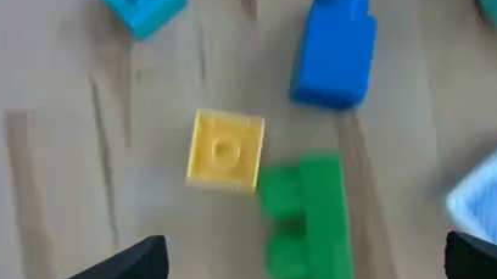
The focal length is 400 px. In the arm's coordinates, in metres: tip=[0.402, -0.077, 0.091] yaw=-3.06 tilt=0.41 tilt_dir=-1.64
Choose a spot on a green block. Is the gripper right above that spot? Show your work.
Green block: at (305, 235)
Where the gripper would land: (289, 236)
Gap right in the image ~ 0.007 m
Gap up in the image ~ 0.000 m
Image right, in the arm's axes = (cos(yaw), sin(yaw)) = (cos(-3.06), sin(-3.06)) = (-0.997, -0.082)
Image up, in the arm's axes = (-sin(yaw), cos(yaw)) = (0.082, -0.997)
Move = gap right * image right + gap up * image up = 0.007 * (-0.997, -0.082) + 0.000 * (0.082, -0.997) = (-0.007, -0.001) m
Goal = tip + move = (0.402, -0.077) + (-0.007, -0.001) = (0.395, -0.078) m
Distance to move = sqrt((-0.007)**2 + (-0.001)**2) = 0.007 m
Lined up (within 0.02 m)? 0.007 < 0.02, so yes
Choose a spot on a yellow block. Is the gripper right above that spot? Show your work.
Yellow block: at (224, 149)
Where the gripper would land: (289, 236)
Gap right in the image ~ -0.031 m
Gap up in the image ~ 0.040 m
Image right, in the arm's axes = (cos(yaw), sin(yaw)) = (cos(-3.06), sin(-3.06)) = (-0.997, -0.082)
Image up, in the arm's axes = (-sin(yaw), cos(yaw)) = (0.082, -0.997)
Move = gap right * image right + gap up * image up = -0.031 * (-0.997, -0.082) + 0.040 * (0.082, -0.997) = (0.034, -0.037) m
Goal = tip + move = (0.402, -0.077) + (0.034, -0.037) = (0.436, -0.114) m
Distance to move = sqrt(0.034**2 + (-0.037)**2) = 0.050 m
Lined up (within 0.02 m)? 0.050 >= 0.02, so no
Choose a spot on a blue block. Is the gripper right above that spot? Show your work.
Blue block: at (331, 43)
Where the gripper would land: (289, 236)
Gap right in the image ~ 0.017 m
Gap up in the image ~ 0.087 m
Image right, in the arm's axes = (cos(yaw), sin(yaw)) = (cos(-3.06), sin(-3.06)) = (-0.997, -0.082)
Image up, in the arm's axes = (-sin(yaw), cos(yaw)) = (0.082, -0.997)
Move = gap right * image right + gap up * image up = 0.017 * (-0.997, -0.082) + 0.087 * (0.082, -0.997) = (-0.010, -0.088) m
Goal = tip + move = (0.402, -0.077) + (-0.010, -0.088) = (0.392, -0.165) m
Distance to move = sqrt((-0.010)**2 + (-0.088)**2) = 0.089 m
Lined up (within 0.02 m)? 0.089 >= 0.02, so no
